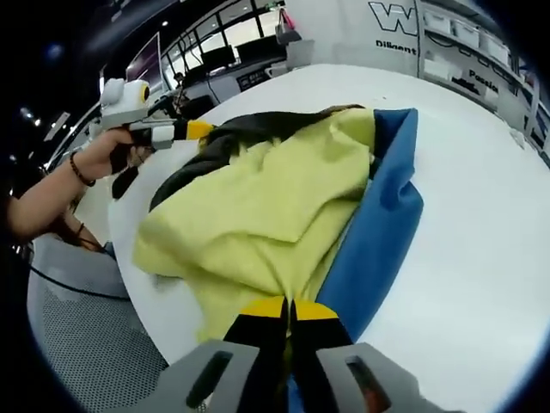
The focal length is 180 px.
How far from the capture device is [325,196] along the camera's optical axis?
136mm

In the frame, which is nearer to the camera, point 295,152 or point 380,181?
point 380,181

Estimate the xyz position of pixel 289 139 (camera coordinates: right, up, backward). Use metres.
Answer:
(0.005, 0.084, -0.191)

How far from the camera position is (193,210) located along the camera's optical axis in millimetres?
129

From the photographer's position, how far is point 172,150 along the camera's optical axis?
35.4cm

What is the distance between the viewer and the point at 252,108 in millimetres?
382

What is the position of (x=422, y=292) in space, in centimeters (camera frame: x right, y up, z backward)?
(10.8, -6.1, -10.2)

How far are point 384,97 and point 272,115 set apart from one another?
1.058ft

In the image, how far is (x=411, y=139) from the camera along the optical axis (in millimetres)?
134

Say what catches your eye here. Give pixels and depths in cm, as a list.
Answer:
- garment [257,206]: 14.0 cm
- blue sheet [378,231]: 11.8 cm

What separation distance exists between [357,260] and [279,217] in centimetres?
6.3

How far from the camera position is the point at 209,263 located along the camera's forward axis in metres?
0.12

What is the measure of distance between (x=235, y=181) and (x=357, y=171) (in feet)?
0.35

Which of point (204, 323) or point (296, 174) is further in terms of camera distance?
point (296, 174)

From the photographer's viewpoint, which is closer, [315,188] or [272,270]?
[272,270]

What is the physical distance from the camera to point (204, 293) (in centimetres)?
12.2

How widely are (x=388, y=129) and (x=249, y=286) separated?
0.20 meters

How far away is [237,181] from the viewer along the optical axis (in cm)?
15.7
